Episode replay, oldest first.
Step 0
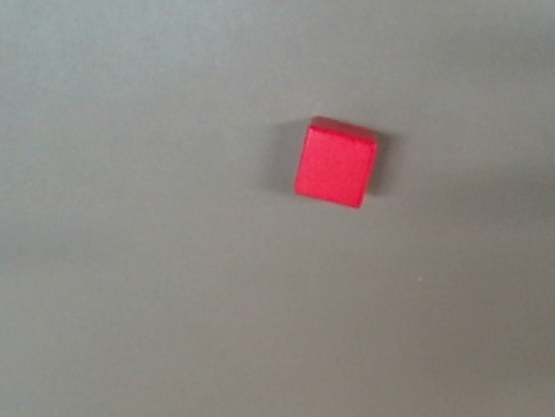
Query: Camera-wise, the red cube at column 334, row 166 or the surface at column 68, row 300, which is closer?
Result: red cube at column 334, row 166
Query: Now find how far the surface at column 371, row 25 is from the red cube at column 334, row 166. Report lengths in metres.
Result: 0.107
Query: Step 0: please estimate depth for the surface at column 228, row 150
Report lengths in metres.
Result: 0.497
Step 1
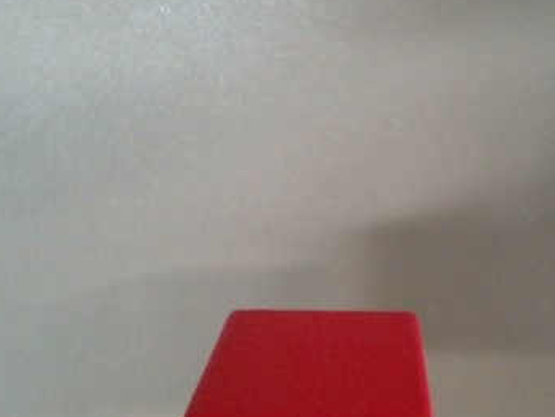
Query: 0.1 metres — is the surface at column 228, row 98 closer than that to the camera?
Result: no
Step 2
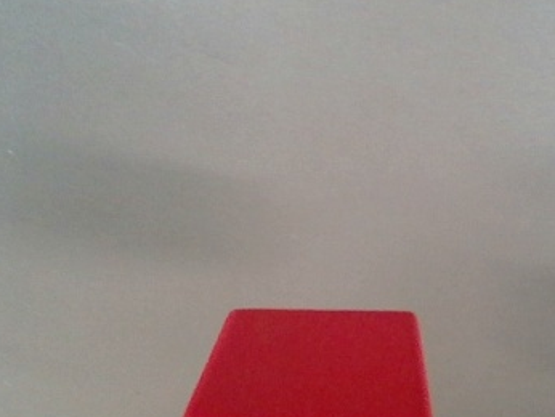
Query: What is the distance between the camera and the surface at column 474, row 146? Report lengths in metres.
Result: 0.329
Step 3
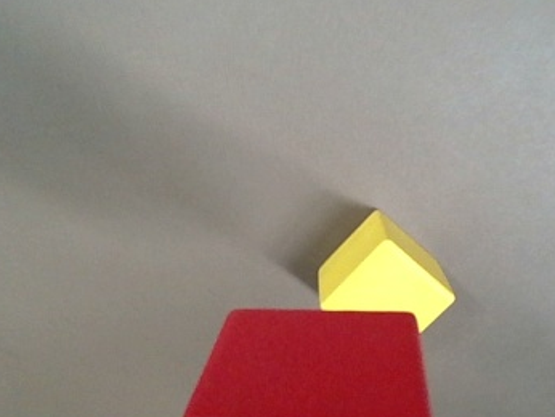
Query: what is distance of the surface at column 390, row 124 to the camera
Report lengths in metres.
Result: 0.319
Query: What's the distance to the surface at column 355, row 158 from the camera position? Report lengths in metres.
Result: 0.326
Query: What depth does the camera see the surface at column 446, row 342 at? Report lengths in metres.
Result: 0.351
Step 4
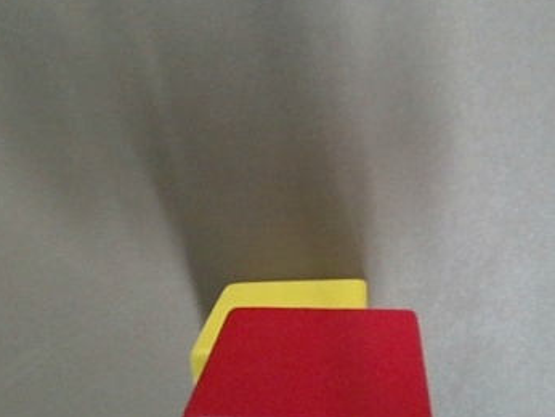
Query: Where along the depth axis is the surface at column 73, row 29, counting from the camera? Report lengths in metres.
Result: 0.201
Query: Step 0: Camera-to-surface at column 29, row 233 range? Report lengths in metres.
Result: 0.540
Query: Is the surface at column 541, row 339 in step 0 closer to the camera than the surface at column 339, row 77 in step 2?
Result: no
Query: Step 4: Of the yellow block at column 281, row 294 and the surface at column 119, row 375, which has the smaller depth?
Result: yellow block at column 281, row 294
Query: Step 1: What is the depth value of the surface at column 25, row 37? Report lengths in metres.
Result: 0.222
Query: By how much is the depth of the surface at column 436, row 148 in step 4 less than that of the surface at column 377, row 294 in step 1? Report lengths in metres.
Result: 0.033
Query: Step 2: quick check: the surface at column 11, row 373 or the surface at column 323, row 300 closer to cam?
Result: surface at column 323, row 300
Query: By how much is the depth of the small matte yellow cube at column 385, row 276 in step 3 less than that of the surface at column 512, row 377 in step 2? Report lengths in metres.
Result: 0.068
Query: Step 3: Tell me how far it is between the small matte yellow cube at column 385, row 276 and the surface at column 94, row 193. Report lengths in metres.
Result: 0.161
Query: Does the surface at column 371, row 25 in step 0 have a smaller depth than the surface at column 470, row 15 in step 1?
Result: no
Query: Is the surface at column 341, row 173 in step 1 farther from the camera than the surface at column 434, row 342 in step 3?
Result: no
